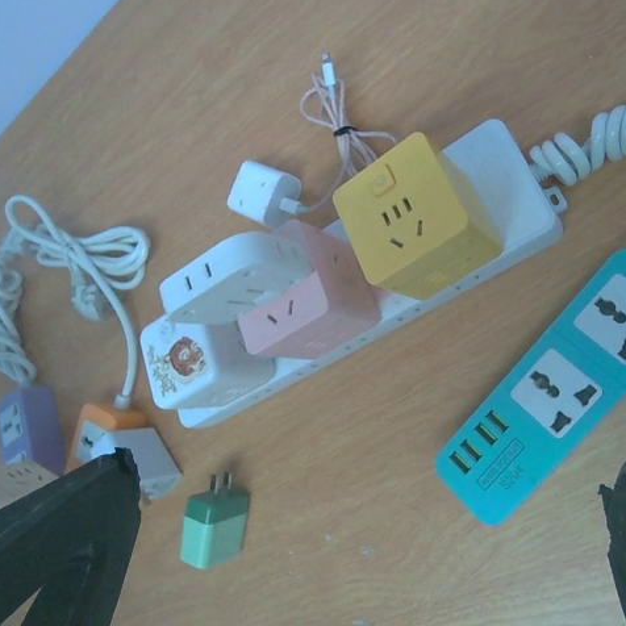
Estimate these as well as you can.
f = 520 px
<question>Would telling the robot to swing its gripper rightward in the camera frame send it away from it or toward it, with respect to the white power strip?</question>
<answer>toward it</answer>
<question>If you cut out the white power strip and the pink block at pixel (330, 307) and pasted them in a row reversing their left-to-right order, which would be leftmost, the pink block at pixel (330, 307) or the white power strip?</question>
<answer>the white power strip</answer>
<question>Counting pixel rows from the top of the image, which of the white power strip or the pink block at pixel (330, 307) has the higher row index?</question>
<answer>the pink block</answer>
